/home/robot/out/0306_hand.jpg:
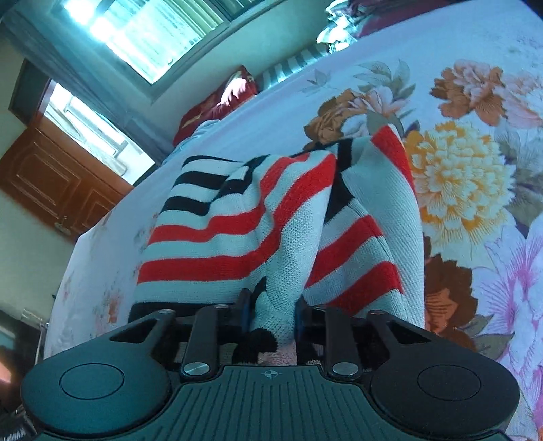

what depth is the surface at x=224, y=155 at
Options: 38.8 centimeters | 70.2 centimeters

38.8 centimeters

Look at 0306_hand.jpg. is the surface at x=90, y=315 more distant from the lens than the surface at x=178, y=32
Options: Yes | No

No

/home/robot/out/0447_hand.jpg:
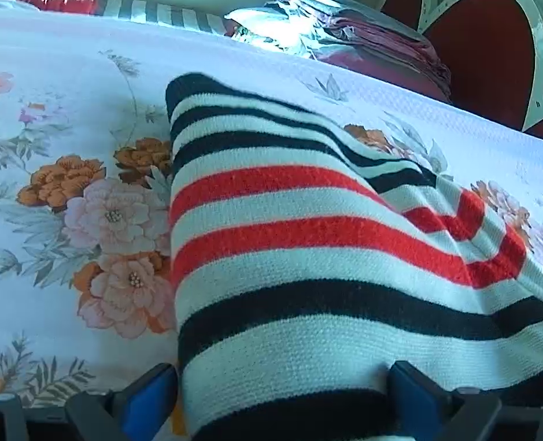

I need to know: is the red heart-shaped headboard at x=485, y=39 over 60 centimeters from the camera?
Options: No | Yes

Yes

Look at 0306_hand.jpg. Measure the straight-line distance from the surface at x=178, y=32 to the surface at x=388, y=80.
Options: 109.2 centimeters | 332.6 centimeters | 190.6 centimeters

190.6 centimeters

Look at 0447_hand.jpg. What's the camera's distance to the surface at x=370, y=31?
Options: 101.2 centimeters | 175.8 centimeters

101.2 centimeters

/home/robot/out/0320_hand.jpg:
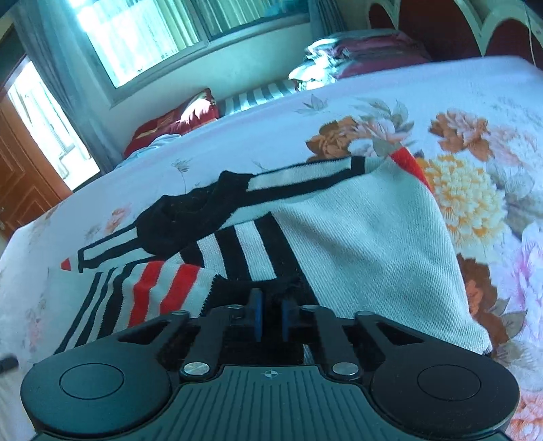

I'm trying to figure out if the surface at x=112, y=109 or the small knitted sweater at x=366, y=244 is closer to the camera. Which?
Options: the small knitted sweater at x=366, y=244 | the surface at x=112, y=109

the small knitted sweater at x=366, y=244

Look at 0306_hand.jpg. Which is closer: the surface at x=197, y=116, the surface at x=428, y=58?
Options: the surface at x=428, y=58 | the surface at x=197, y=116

the surface at x=428, y=58

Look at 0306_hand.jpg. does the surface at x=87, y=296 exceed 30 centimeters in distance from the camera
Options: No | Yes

Yes

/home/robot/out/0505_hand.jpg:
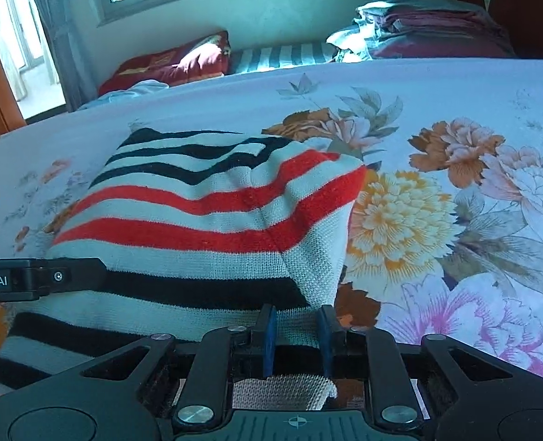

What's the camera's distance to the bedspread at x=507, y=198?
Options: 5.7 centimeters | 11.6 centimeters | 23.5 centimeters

23.5 centimeters

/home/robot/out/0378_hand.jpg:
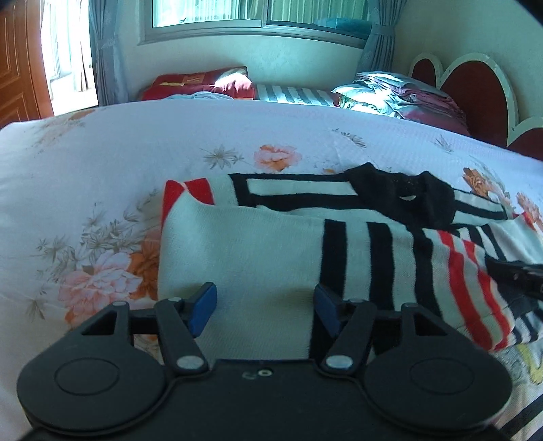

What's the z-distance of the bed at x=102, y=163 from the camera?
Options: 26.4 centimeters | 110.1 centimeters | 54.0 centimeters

26.4 centimeters

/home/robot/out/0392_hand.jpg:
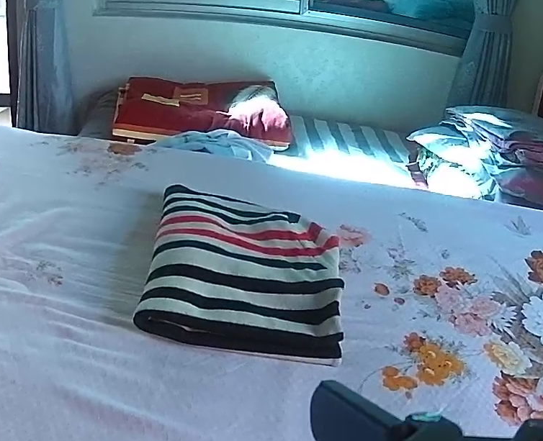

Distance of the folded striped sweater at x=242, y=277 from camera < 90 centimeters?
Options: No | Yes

Yes

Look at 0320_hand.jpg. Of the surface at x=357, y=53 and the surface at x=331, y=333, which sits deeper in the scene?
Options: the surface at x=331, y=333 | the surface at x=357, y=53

the surface at x=357, y=53

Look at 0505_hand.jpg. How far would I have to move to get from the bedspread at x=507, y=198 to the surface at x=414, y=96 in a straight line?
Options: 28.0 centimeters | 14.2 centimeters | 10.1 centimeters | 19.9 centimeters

19.9 centimeters

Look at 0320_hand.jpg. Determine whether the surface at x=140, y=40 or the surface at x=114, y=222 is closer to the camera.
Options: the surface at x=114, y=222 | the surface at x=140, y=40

the surface at x=114, y=222

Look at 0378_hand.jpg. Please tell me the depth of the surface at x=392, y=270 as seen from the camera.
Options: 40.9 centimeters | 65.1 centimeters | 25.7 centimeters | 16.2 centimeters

16.2 centimeters

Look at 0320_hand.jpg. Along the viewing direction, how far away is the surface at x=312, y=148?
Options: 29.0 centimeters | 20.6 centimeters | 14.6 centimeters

29.0 centimeters

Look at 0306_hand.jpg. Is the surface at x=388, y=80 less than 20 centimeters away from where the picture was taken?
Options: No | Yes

No

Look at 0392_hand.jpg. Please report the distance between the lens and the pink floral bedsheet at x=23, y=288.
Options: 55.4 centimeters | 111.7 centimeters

55.4 centimeters

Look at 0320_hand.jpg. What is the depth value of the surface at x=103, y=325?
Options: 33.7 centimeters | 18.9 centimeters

18.9 centimeters

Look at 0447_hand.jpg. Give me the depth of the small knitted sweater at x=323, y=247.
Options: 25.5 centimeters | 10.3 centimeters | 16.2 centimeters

16.2 centimeters

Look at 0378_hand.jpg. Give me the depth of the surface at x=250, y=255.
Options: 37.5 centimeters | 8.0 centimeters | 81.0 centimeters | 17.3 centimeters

17.3 centimeters

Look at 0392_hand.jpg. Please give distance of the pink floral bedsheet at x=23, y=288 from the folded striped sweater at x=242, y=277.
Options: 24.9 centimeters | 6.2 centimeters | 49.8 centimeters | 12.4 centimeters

24.9 centimeters

